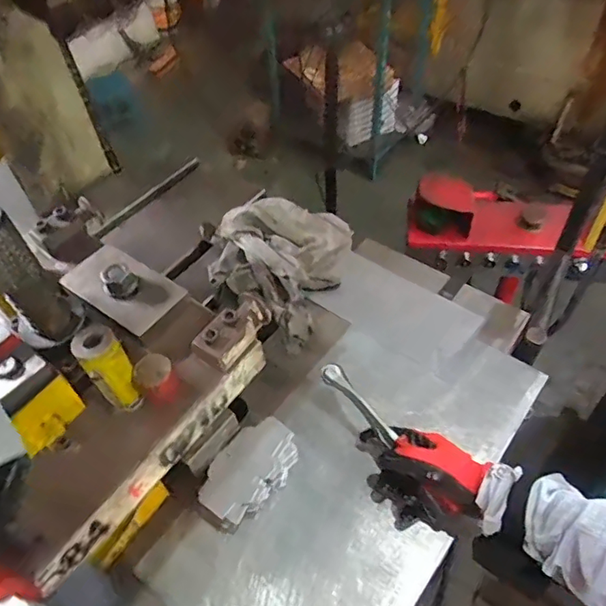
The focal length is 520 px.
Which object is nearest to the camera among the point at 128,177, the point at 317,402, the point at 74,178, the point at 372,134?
the point at 317,402

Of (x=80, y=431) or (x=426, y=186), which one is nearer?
(x=80, y=431)

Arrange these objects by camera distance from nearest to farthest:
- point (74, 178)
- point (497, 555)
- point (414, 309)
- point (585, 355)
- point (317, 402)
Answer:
1. point (497, 555)
2. point (317, 402)
3. point (414, 309)
4. point (74, 178)
5. point (585, 355)

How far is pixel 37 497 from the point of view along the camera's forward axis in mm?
502

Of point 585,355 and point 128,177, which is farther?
point 585,355

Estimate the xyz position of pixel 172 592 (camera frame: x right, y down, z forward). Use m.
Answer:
(-0.139, 0.308, 0.549)

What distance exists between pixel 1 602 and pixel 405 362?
542 mm

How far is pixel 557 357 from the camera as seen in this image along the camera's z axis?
188.9cm

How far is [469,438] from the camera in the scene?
654 mm

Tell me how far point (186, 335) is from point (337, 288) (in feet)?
0.928

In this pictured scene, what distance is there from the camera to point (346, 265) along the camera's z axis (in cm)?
82.0

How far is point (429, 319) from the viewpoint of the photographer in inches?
30.54

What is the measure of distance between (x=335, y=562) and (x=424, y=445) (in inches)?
6.41

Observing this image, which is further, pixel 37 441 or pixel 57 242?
pixel 57 242

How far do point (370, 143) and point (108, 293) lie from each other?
2.220 meters

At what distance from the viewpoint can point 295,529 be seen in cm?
59.3

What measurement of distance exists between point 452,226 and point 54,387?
0.948 m

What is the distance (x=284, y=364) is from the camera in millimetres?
731

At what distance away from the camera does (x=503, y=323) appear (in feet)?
2.492

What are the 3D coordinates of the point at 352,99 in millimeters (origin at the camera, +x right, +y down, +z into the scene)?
(228, -939, 2381)

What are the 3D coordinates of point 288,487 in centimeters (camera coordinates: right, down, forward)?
(-1.8, 22.2, 62.1)

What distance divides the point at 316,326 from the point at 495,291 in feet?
2.344

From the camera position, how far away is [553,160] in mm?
2523
